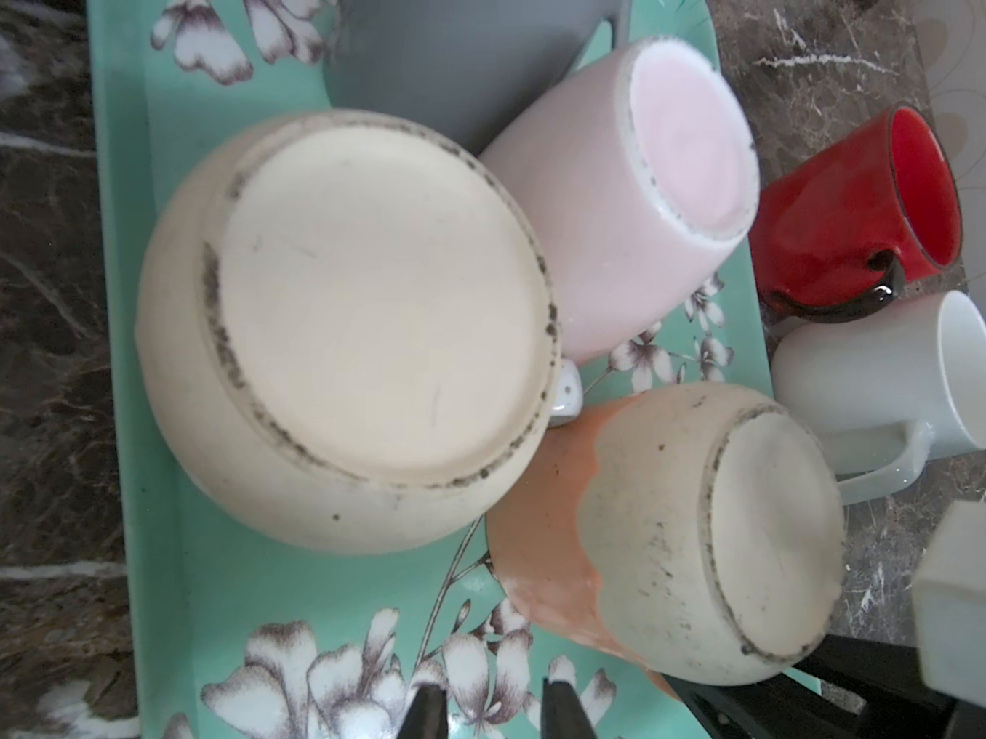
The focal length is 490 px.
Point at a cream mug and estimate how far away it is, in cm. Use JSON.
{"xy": [346, 322], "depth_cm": 8.4}
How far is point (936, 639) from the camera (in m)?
0.099
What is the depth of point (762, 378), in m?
0.287
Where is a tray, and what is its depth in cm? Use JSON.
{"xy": [283, 640], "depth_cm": 15.7}
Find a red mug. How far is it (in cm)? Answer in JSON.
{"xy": [859, 225], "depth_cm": 26.0}
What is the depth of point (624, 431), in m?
0.148
